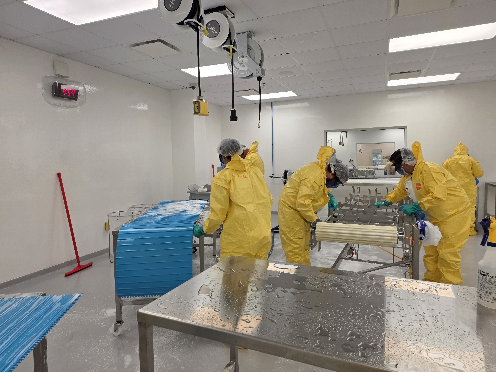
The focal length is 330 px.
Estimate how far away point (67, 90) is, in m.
4.389
